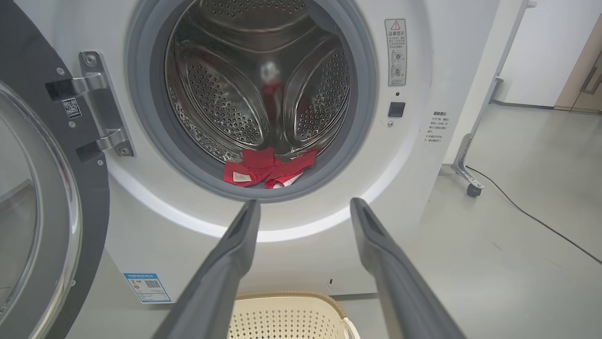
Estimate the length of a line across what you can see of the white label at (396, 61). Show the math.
Real span ≈ 7.4 cm
Endpoints: (394, 19), (398, 85)
Apparent span = √((398 − 394)² + (85 − 19)²) = 66 px
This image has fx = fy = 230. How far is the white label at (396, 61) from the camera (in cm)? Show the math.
Depth = focal length × real span / apparent span = 230 × 7.4 / 66 = 25.8 cm
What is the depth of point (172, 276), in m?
0.46
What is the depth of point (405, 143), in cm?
32.4
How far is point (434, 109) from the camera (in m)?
0.30
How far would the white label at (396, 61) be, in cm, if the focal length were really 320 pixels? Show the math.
Depth = focal length × real span / apparent span = 320 × 7.4 / 66 = 35.9 cm
